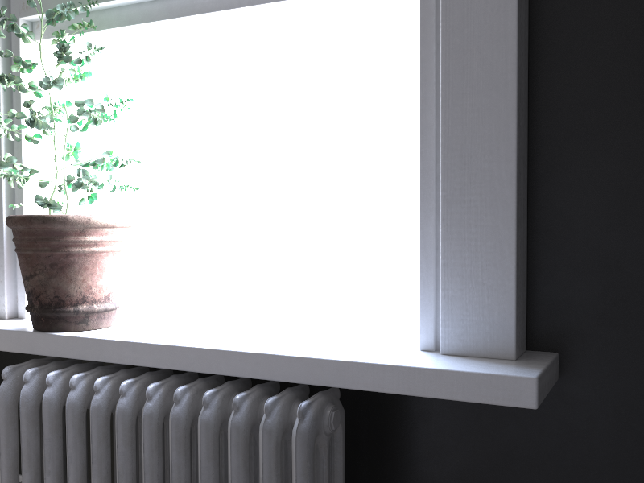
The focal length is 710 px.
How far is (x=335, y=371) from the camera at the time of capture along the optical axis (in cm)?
166

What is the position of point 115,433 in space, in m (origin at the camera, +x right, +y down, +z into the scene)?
(-0.57, 0.53, 1.95)

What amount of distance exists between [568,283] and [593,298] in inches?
2.6

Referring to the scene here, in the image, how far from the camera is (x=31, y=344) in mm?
2091

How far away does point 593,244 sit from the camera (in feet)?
5.52

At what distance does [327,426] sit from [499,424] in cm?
45

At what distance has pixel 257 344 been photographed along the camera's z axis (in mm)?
1856

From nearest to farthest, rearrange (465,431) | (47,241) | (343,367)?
(343,367) → (465,431) → (47,241)

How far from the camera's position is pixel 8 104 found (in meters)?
2.37

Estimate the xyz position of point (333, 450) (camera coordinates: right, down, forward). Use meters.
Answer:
(0.03, 0.52, 1.77)

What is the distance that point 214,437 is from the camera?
1.73 metres

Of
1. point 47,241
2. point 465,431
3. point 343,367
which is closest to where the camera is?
point 343,367

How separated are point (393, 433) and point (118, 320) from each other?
98 cm

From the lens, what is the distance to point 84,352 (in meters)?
2.00

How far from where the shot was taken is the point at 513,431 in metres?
1.78

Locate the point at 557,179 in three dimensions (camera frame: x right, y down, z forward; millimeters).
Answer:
(564, -147, 1716)

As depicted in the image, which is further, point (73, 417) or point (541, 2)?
point (73, 417)

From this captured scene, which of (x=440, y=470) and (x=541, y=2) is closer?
(x=541, y=2)

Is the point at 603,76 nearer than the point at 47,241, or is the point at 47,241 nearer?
the point at 603,76

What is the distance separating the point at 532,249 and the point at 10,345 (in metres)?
1.53

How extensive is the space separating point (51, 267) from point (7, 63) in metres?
0.79

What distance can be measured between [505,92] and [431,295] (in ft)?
1.67

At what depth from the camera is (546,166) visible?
5.66 feet
